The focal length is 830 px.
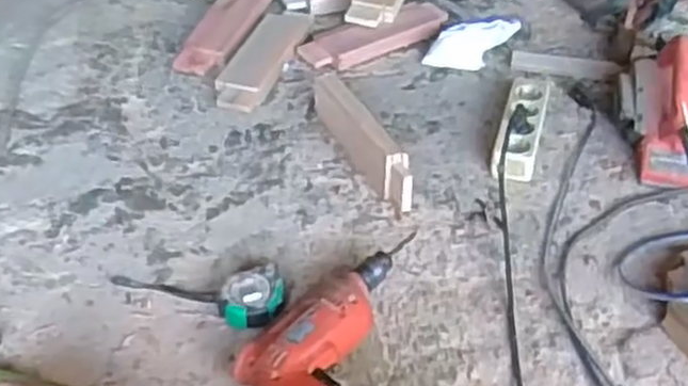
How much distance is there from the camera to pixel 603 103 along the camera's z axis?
4.029ft

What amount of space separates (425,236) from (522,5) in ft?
2.08

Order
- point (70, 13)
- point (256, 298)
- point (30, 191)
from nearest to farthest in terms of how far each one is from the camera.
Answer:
1. point (256, 298)
2. point (30, 191)
3. point (70, 13)

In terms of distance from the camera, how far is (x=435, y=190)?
109.2 cm

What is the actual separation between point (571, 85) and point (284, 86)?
1.437 feet

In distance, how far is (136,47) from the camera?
1359 mm

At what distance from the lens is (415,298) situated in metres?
0.96

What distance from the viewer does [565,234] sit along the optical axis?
1.03 m

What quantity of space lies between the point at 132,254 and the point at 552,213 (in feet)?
1.72

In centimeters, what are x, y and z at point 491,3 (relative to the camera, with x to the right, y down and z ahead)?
(26.7, -34.3, 147.9)

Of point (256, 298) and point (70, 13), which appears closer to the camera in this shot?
point (256, 298)

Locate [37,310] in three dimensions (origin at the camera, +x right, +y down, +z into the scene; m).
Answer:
(-0.339, 0.129, 0.943)

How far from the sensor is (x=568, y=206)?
1.07 m

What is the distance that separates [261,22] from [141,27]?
0.21m

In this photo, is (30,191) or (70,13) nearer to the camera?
(30,191)

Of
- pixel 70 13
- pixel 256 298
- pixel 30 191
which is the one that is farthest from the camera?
pixel 70 13

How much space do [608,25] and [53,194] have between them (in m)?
0.92

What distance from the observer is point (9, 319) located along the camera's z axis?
933 millimetres

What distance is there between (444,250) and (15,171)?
1.891 feet

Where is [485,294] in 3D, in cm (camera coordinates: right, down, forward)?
(16.5, 11.7, 96.8)

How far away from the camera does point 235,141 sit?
1.18 meters

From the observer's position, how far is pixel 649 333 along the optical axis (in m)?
0.92
